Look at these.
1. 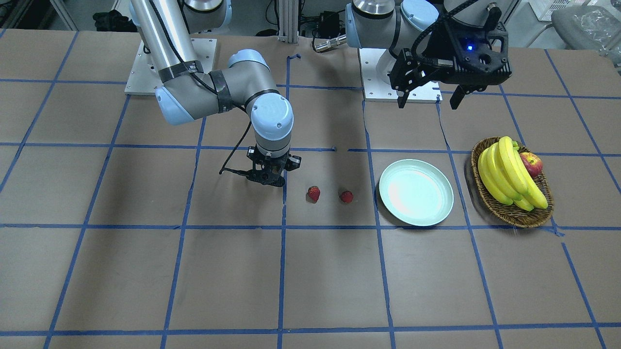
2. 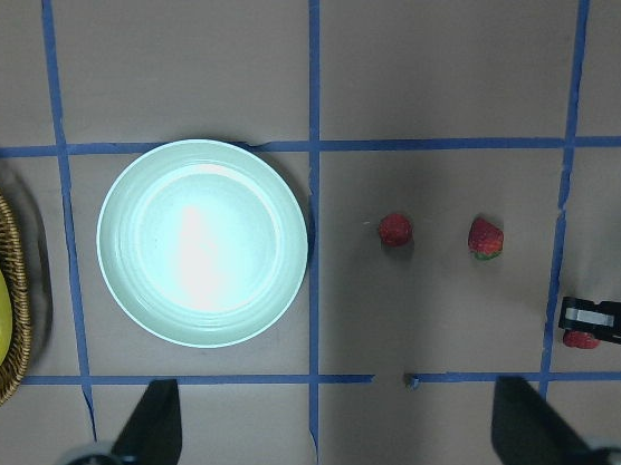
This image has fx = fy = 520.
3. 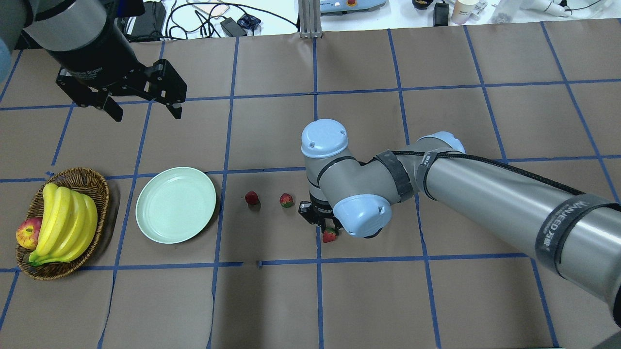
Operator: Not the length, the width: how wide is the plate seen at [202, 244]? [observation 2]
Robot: 19.6 cm
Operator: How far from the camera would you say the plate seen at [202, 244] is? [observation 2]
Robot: 50.1 cm
